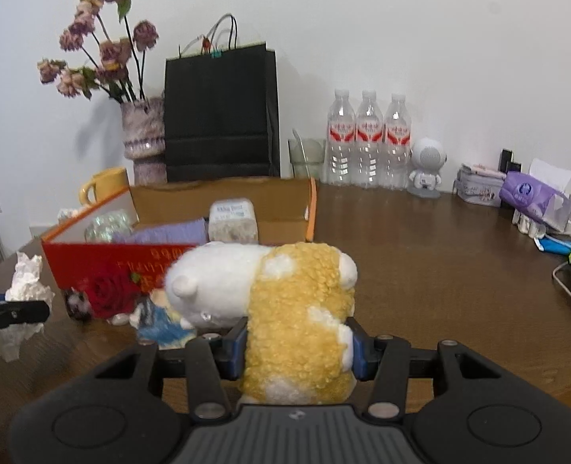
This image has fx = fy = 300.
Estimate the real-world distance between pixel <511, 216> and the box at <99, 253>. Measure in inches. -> 28.7
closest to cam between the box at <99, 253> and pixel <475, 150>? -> box at <99, 253>
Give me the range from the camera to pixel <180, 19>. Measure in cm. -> 60.2
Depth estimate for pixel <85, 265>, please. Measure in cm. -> 27.8
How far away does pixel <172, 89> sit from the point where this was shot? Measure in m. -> 0.585
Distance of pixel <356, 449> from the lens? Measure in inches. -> 1.6
